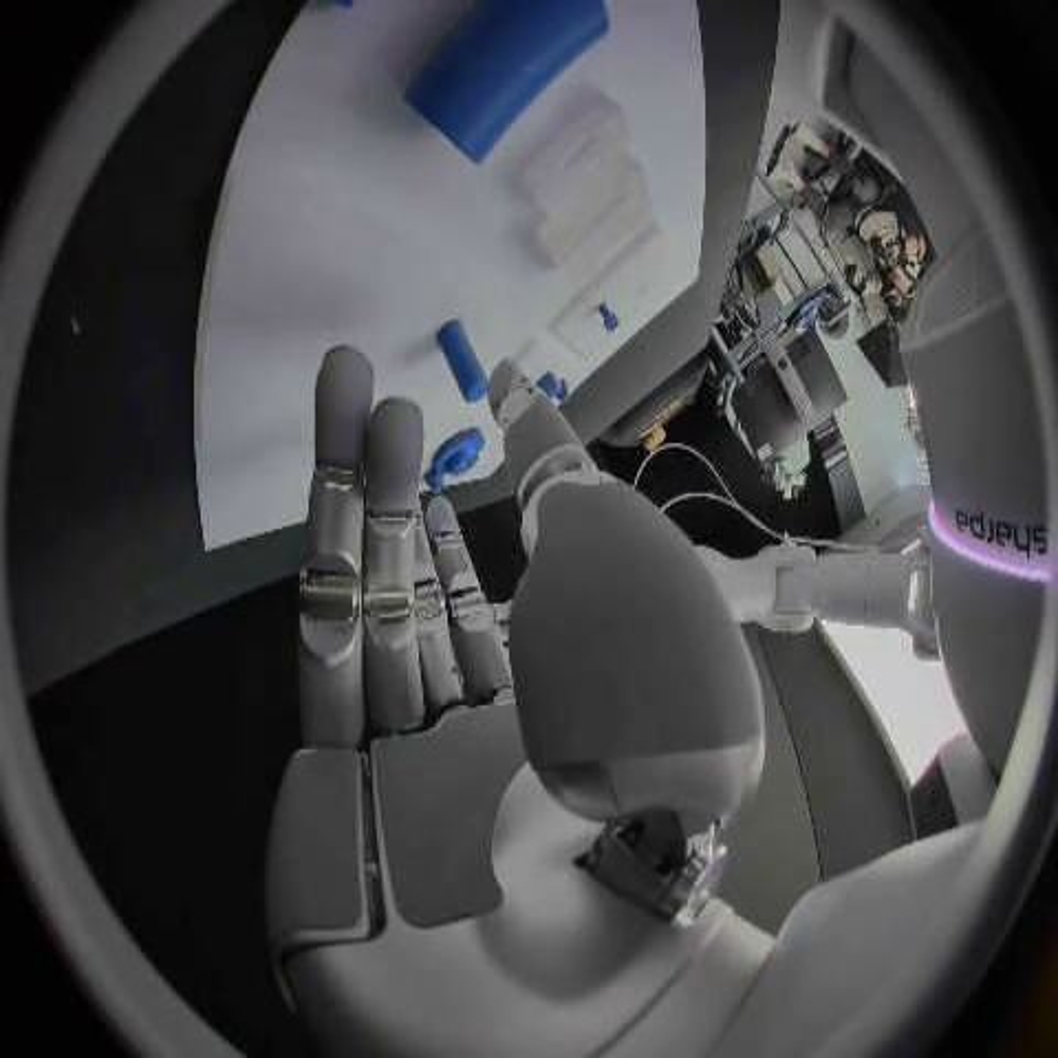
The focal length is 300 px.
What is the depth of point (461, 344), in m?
0.15
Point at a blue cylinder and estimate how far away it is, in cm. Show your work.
Position in the image: (472, 380)
Edges: (445, 323), (480, 399)
Apparent size = sqrt((480 - 445)^2 + (399 - 323)^2) = 84 px
Actual size ≈ 4.3 cm
Distance from the camera = focal length * actual size / apparent size = 300 * 4.3 / 84 = 15.4 cm
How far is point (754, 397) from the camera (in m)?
1.00
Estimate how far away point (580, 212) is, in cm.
13.6
